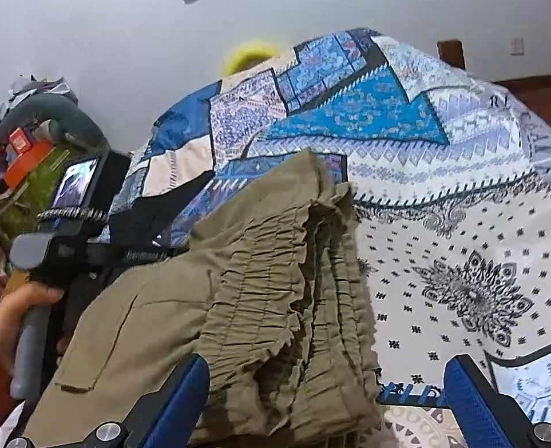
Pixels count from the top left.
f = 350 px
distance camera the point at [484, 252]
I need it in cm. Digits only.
27.7
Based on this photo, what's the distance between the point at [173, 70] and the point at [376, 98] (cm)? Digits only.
126.3
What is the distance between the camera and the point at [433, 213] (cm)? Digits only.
35.6
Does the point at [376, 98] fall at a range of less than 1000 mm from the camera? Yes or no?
yes
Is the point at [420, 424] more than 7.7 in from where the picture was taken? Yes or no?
no
